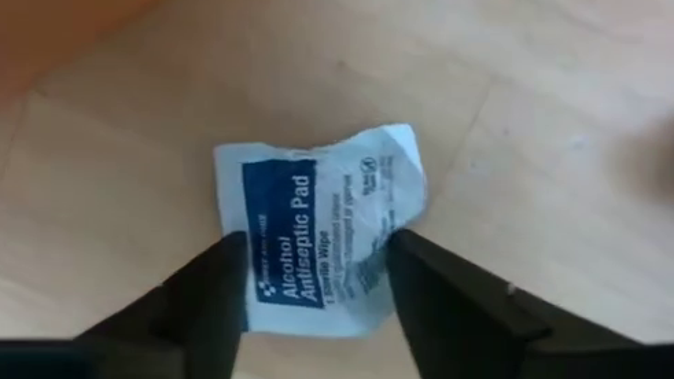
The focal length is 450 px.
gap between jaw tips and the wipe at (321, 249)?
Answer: 0.6 in
